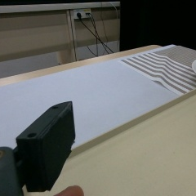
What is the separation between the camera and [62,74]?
493 millimetres

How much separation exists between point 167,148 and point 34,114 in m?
0.24

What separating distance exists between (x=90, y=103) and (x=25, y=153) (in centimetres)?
29.8

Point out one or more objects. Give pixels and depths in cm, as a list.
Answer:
- tray (157,147): 24.8 cm

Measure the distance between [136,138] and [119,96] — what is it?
0.431 ft

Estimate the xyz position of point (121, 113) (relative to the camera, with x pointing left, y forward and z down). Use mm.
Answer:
(-44, 330, 28)

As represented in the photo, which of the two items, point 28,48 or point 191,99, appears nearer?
point 191,99

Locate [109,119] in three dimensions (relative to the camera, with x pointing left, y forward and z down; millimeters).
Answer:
(-22, 316, 38)

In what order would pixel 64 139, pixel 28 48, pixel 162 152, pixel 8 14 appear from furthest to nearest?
pixel 28 48, pixel 8 14, pixel 162 152, pixel 64 139

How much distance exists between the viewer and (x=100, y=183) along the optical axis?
212mm

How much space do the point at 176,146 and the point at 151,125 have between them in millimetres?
56

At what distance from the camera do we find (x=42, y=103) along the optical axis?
1.234 feet

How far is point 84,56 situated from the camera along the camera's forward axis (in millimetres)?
1966

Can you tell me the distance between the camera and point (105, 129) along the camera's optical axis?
0.29m

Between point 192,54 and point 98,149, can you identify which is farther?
point 192,54

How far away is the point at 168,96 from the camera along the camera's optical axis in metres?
0.36

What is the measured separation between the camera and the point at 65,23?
1.68 meters

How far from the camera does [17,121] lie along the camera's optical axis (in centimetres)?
33.1
